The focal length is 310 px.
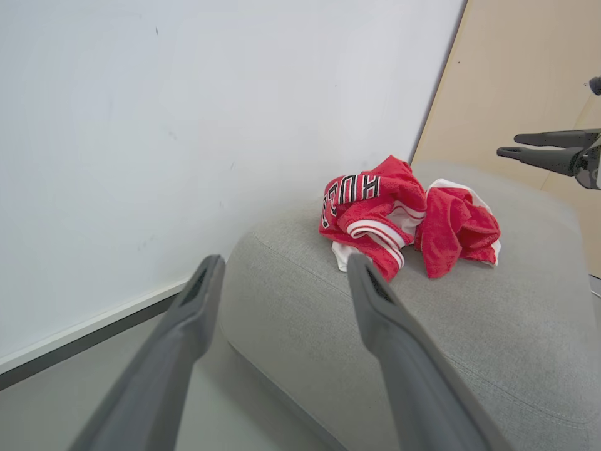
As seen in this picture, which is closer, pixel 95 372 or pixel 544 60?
pixel 95 372

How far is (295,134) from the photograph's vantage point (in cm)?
87.9

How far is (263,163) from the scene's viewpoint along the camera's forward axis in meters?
0.82

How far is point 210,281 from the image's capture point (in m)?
0.09

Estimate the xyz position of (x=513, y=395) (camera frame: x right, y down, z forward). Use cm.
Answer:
(23.0, 18.3, 32.8)

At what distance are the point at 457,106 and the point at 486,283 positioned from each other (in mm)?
1260

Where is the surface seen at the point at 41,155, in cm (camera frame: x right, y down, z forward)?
(-38.5, -10.6, 42.2)

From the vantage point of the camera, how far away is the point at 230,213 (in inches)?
31.50

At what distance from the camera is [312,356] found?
436mm

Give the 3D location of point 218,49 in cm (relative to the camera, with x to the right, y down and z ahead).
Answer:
(-15.8, -34.0, 58.6)

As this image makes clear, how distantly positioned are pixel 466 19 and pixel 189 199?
1.40m

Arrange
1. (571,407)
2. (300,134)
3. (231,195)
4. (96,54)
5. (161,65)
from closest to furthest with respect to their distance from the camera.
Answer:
(571,407) → (96,54) → (161,65) → (231,195) → (300,134)

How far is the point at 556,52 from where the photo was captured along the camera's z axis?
1.19m

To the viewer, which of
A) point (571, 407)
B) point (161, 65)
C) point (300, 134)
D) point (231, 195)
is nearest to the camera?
point (571, 407)

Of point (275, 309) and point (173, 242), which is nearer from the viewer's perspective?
point (275, 309)

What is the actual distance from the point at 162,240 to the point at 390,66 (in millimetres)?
998

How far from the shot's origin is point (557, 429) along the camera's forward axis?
0.31 m

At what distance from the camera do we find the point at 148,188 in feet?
1.92

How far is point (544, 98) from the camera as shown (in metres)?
1.26

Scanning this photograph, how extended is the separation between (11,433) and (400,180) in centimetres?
73.4

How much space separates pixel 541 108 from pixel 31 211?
167.5 cm

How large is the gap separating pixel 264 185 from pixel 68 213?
0.48m

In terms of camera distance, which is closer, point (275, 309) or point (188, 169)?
point (275, 309)
